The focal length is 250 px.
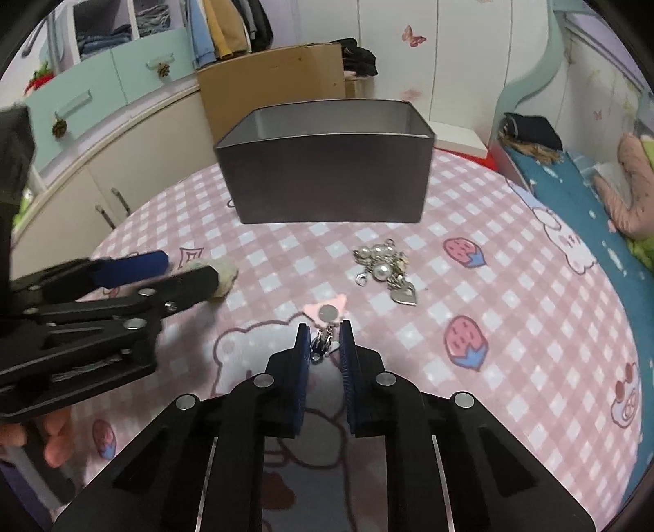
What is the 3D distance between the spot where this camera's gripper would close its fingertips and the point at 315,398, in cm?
3.0

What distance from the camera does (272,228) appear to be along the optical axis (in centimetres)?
18.9

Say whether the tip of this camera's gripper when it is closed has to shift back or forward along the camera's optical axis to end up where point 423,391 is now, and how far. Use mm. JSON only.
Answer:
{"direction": "back", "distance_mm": 22}

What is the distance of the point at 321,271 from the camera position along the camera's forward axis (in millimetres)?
158

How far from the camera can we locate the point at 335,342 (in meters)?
0.128

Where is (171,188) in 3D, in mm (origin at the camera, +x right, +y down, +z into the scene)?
(-186, -104, 260)

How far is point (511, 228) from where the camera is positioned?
166mm

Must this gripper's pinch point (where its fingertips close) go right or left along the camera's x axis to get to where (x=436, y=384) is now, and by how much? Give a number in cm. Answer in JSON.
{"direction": "right", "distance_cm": 5.6}

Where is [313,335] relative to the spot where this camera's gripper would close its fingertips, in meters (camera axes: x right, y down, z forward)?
(-0.006, -0.003, 0.003)

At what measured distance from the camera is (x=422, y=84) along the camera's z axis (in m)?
1.008

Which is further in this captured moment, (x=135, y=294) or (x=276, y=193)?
(x=276, y=193)

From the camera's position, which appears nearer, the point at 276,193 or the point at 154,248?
the point at 276,193

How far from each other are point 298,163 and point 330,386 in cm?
12.9

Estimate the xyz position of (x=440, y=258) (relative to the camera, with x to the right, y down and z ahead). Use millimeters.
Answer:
(78, -9, 156)

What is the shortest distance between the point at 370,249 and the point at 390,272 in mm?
22

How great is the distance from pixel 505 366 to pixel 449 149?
119.5 cm

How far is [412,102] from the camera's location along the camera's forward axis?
1116 mm

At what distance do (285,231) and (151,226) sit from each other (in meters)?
0.154

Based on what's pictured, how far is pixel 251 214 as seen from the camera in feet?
0.613

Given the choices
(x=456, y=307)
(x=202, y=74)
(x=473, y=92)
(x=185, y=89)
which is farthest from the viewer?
(x=473, y=92)

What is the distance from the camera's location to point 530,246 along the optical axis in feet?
0.501

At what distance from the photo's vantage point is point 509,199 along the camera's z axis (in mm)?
189

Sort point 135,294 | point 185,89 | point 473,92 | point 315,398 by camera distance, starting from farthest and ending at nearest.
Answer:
point 473,92 → point 185,89 → point 315,398 → point 135,294

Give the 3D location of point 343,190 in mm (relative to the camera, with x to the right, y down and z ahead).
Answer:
(14, -55, 163)

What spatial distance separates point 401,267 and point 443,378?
0.068 metres

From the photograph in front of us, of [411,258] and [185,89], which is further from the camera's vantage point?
[185,89]

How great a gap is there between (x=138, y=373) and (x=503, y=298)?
0.193 m
